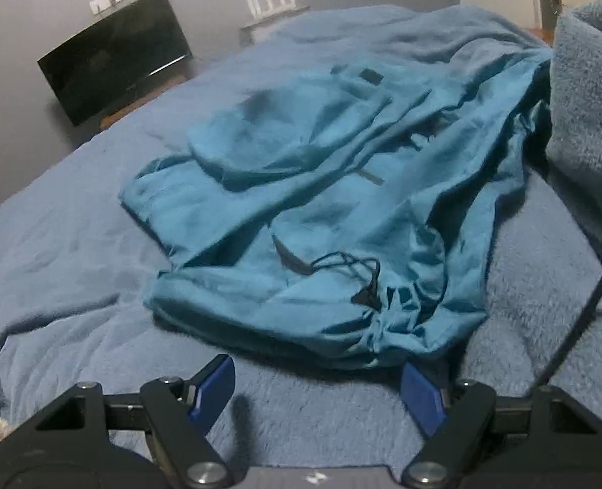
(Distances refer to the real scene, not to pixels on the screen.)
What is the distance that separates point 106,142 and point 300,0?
1.705 meters

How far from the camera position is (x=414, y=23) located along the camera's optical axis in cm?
79.0

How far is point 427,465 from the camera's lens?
0.059 meters

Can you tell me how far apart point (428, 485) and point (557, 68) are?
19.3cm

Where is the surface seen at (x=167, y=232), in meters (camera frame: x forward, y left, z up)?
(0.507, 0.186, 0.018)

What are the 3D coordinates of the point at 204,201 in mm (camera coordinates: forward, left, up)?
(544, 142, 65)

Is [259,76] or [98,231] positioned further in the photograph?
[259,76]

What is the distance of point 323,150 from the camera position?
0.567m

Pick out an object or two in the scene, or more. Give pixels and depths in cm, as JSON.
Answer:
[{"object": "blue fleece-covered bed", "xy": [56, 260], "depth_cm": 59.0}]

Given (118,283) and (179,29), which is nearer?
(118,283)

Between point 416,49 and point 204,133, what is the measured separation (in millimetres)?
511

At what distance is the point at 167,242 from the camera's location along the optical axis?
502 millimetres

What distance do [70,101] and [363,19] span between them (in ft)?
5.287

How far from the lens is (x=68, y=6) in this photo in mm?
1504

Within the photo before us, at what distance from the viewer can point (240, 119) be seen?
66.4 centimetres

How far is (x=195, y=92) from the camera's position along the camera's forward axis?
104.7 centimetres

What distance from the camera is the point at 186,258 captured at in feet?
1.527

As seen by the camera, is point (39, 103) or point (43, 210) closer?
point (43, 210)
